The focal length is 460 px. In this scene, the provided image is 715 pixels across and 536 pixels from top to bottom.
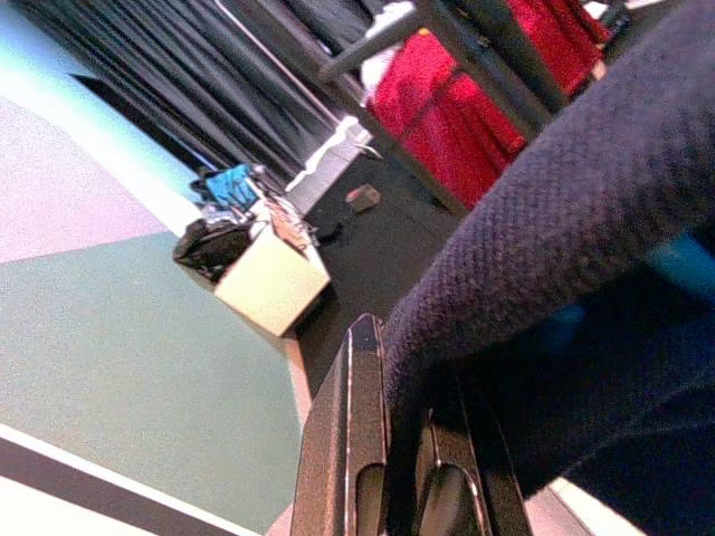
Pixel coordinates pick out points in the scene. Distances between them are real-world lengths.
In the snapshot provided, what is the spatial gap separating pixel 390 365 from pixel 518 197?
1.27 inches

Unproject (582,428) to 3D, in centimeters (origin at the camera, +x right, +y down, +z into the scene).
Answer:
(3.6, 2.6, 7.3)

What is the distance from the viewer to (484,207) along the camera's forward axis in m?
0.06

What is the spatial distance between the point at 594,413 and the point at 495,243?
36 mm

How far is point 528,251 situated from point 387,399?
0.102 feet

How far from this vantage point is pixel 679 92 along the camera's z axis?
0.183 feet

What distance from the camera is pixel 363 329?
0.08 meters

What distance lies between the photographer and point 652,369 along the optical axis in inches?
2.75

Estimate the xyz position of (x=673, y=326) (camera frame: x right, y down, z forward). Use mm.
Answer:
(50, 9, 71)

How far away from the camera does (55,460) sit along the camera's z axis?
852 mm

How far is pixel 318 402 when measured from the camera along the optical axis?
0.252ft

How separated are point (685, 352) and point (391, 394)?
45 mm

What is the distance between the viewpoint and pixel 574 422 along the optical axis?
73 mm

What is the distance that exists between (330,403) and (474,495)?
25 millimetres

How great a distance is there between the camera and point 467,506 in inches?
2.44

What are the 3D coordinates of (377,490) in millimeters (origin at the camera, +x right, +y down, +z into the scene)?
(2, 30, 61)

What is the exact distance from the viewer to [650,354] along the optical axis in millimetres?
71

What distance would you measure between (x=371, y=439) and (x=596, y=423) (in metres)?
0.04
